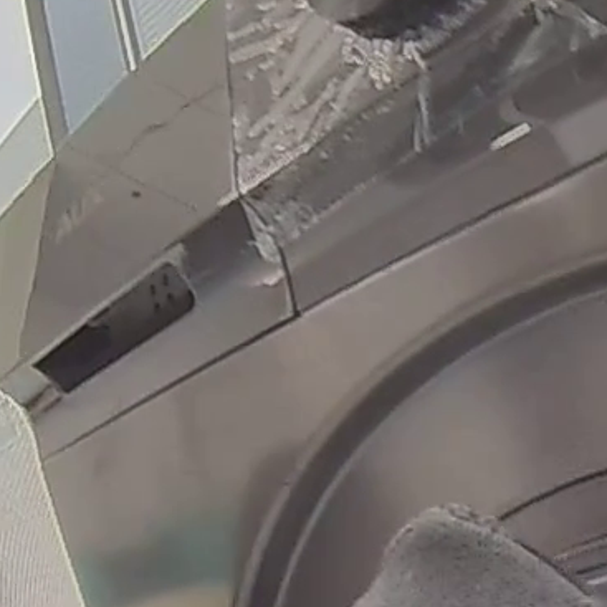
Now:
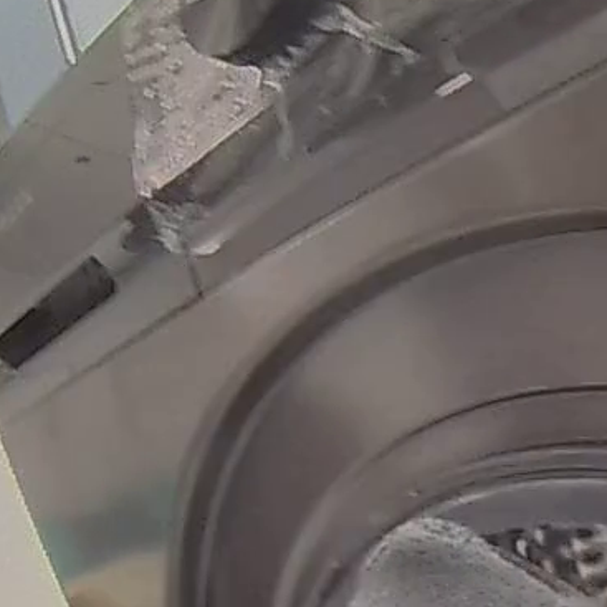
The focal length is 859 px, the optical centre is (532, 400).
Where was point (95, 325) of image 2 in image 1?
[162, 346]
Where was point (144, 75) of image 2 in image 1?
[248, 54]
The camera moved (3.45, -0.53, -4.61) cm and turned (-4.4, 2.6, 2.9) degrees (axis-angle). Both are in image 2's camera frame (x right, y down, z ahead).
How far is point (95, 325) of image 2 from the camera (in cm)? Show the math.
Match in image 1: (162, 346)
Lens distortion: too large to triangulate
Depth by eye ~ 33.5 cm
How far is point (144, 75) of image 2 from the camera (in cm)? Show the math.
Match in image 1: (248, 54)
Lens distortion: too large to triangulate
Depth by eye ~ 28.6 cm
